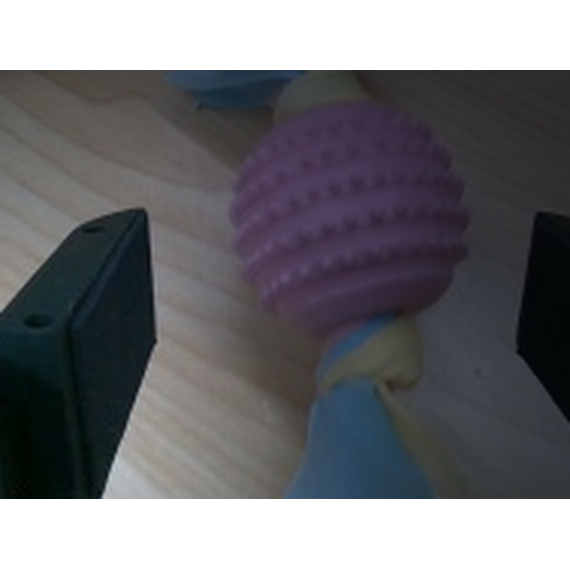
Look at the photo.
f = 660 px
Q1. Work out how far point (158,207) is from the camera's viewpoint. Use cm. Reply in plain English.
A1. Roughly 19.3 cm.

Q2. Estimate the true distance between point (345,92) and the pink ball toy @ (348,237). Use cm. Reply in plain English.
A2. It comes to 4.6 cm.

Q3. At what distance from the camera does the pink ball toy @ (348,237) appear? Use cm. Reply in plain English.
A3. 13.4 cm or so.

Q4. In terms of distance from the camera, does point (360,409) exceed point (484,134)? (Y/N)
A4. N

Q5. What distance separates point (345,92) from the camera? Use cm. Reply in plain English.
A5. That's 16.0 cm.

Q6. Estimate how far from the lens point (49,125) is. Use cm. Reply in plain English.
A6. 20.2 cm.

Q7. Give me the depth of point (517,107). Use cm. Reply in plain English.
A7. Looks like 20.5 cm.

